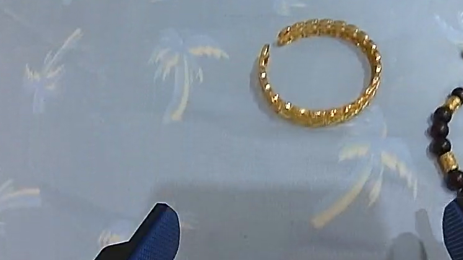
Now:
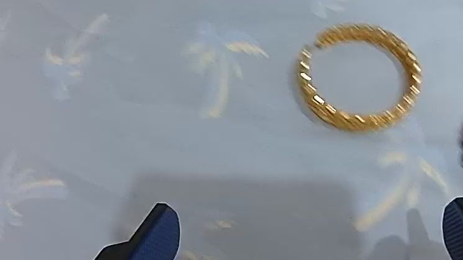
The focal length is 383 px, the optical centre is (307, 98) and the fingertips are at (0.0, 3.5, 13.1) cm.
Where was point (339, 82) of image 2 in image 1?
[299, 78]
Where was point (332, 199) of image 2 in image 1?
[289, 196]
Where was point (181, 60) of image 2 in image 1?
[148, 68]
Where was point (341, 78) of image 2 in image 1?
[301, 74]
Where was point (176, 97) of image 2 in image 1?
[144, 104]
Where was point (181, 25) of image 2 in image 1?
[149, 34]
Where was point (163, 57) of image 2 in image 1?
[133, 67]
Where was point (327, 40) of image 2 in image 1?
[288, 37]
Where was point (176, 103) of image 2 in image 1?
[143, 110]
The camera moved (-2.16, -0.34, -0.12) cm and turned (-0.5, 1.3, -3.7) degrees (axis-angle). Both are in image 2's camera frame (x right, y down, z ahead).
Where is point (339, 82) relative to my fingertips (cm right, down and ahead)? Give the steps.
In image 1: (299, 78)
Lens distortion: small
Corrected for the turn = (299, 78) rotated by (0.5, -1.3, 3.7) degrees = (292, 74)
Disparity in x = 292 - 339 = -47 px
Pixels from centre = 292 - 307 = -15 px
Depth = (focal length * move right - pixels from centre * move ahead) / disparity = (383 * (-2.16) - (-15) * (-0.12)) / (-47) = (-827.28 - 1.8) / (-47) = -829.08 / (-47) = 17.6 cm
Right of the camera = (x - centre x) * depth / focal length = (339 - 307) * 17.6 / 383 = 1.5 cm
Down from the camera = (y - centre y) * depth / focal length = (82 - 98) * 17.6 / 383 = -0.7 cm
Offset = (right, down, depth) - fingertips = (1.5, -0.7, 17.6) - (0.0, 3.5, 13.1) = (1.5, -4.2, 4.5) cm
Between the fingers? no
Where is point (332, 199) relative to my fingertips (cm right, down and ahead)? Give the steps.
In image 1: (289, 196)
Lens distortion: small
Corrected for the turn = (289, 196) rotated by (0.5, -1.3, 3.7) degrees = (274, 191)
Disparity in x = 274 - 332 = -58 px
Pixels from centre = 274 - 307 = -33 px
Depth = (focal length * move right - pixels from centre * move ahead) / disparity = (383 * (-2.16) - (-33) * (-0.12)) / (-58) = (-827.28 - 3.96) / (-58) = -831.24 / (-58) = 14.3 cm
Right of the camera = (x - centre x) * depth / focal length = (332 - 307) * 14.3 / 383 = 0.9 cm
Down from the camera = (y - centre y) * depth / focal length = (199 - 98) * 14.3 / 383 = 3.8 cm
Offset = (right, down, depth) - fingertips = (0.9, 3.8, 14.3) - (0.0, 3.5, 13.1) = (0.9, 0.3, 1.2) cm
Between the fingers? maybe
